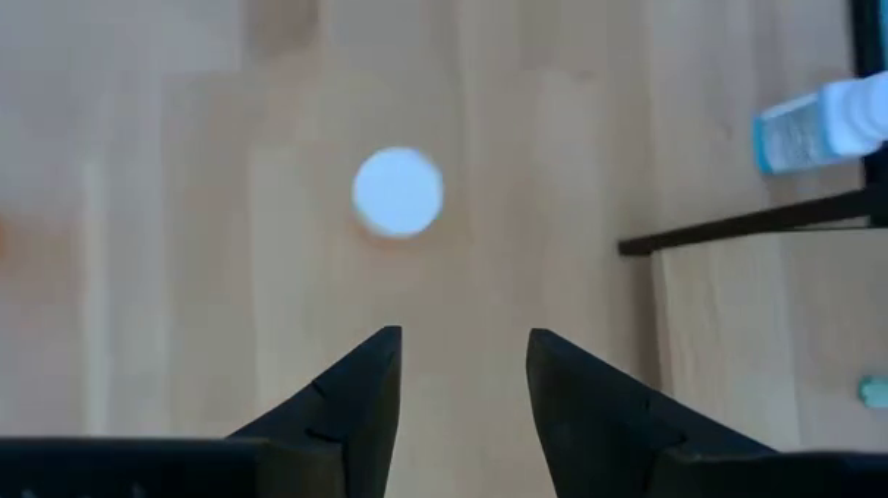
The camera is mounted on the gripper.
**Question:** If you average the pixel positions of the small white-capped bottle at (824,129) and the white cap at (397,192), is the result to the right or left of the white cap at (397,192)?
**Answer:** right

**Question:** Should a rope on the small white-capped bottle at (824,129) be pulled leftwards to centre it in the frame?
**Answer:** yes

